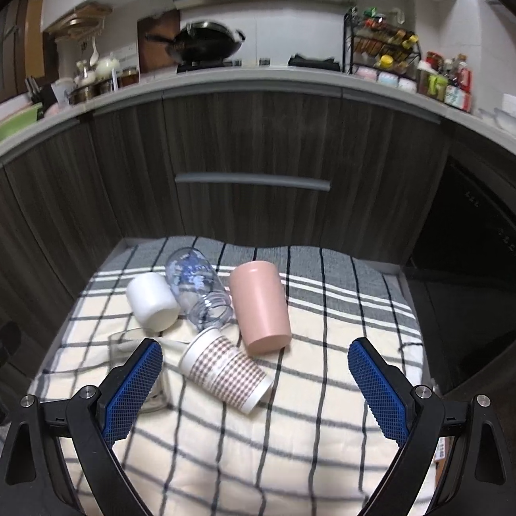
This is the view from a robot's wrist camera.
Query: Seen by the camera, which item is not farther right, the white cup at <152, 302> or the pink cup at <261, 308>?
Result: the white cup
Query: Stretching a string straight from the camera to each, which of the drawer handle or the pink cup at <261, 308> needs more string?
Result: the drawer handle
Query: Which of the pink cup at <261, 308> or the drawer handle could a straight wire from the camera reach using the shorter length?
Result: the pink cup
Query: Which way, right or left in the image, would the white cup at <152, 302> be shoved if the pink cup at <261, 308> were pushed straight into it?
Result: left
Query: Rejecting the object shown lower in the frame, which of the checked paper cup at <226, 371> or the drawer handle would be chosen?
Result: the drawer handle
